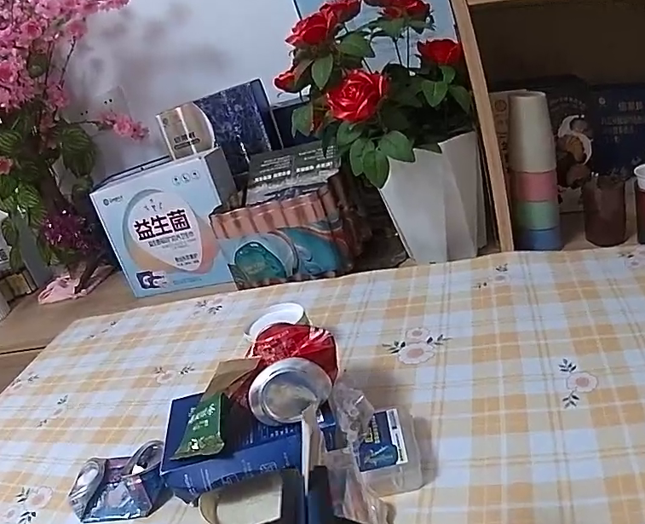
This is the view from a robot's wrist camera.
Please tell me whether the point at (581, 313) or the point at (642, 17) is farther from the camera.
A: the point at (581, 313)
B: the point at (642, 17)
B
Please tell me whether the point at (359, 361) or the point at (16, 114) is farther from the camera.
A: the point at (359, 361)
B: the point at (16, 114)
B
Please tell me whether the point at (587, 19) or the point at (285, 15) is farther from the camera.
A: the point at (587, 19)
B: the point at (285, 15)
B
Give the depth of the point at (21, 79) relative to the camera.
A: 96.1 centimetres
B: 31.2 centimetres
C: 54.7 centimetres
A
